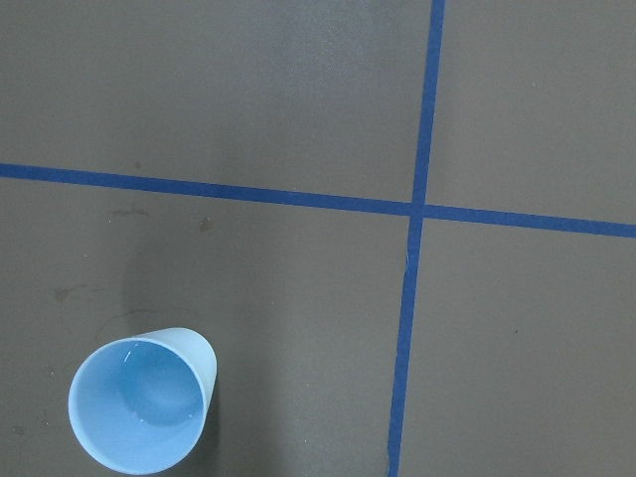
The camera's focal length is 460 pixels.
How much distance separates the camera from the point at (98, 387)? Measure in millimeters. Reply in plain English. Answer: 284 millimetres.
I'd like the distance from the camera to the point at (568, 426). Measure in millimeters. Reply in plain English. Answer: 344 millimetres from the camera.
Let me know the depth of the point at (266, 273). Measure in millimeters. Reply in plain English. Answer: Looks like 337 millimetres.
